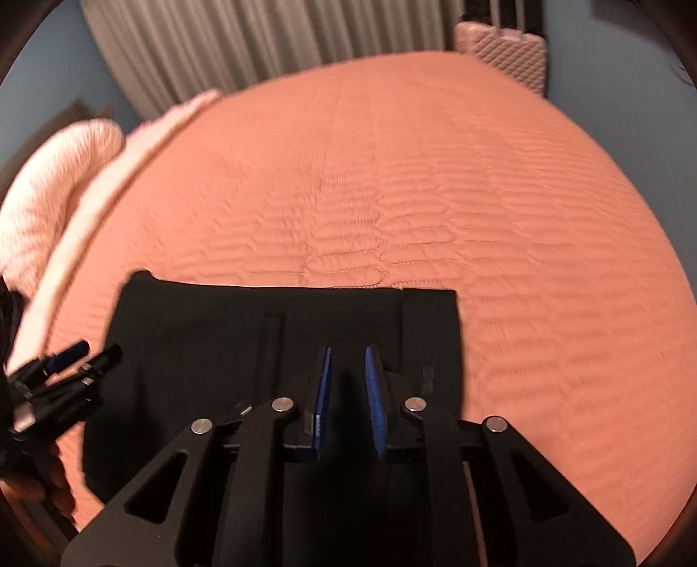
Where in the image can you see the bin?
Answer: No bin in view.
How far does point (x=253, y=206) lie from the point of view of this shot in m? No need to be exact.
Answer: Approx. 0.28 metres.
